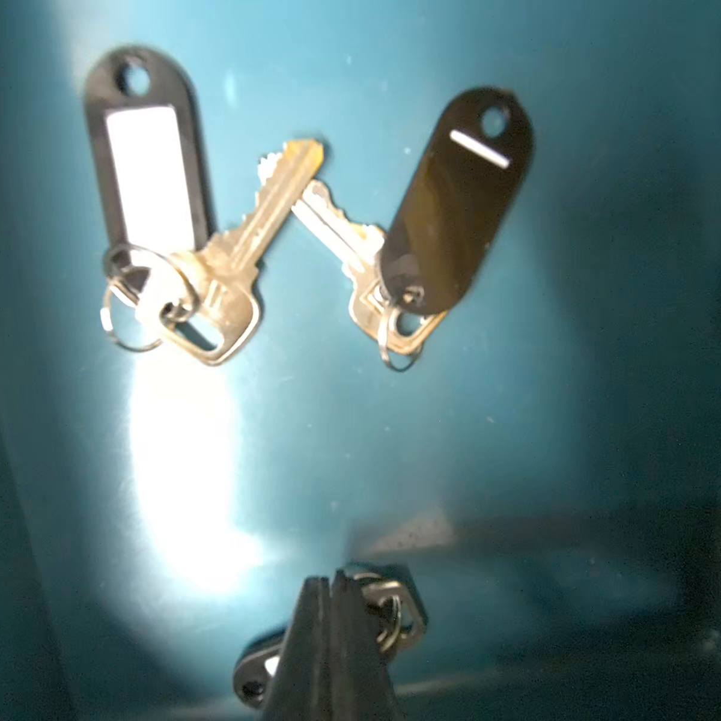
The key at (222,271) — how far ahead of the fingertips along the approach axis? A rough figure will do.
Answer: 3 centimeters
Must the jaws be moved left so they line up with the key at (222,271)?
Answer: Yes
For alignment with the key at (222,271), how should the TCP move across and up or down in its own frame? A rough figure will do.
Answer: Left 2 centimeters, up 6 centimeters
